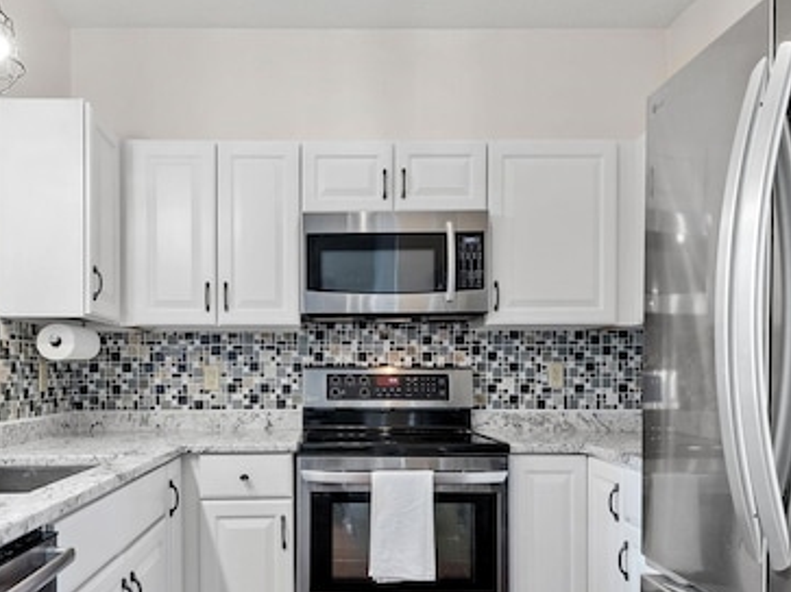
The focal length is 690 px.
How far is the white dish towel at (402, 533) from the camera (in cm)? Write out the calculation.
Edge pixels: (401, 470), (402, 583)
Actual size: about 38.9 cm
Apparent size = sqrt((402 - 401)^2 + (583 - 470)^2) = 113 px
Distance = focal length * actual size / apparent size = 690 * 38.9 / 113 = 237.5 cm
